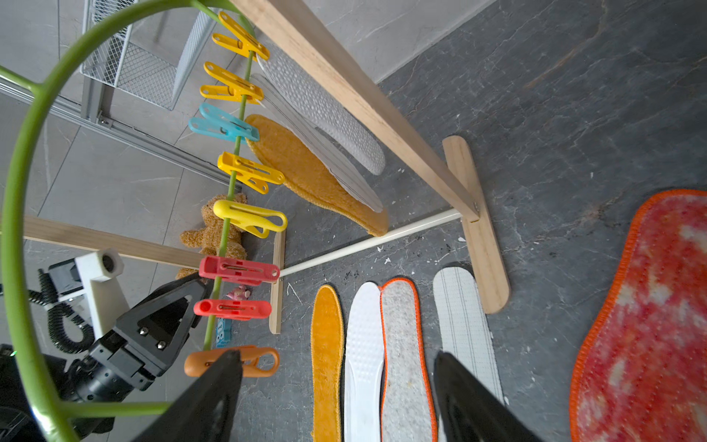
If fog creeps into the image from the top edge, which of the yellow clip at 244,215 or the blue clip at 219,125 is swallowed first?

the blue clip

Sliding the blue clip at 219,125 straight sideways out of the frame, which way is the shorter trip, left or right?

left

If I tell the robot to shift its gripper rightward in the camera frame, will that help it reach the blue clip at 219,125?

no

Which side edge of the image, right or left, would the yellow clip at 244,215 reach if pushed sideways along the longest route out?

right

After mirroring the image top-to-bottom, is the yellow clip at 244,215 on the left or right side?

left

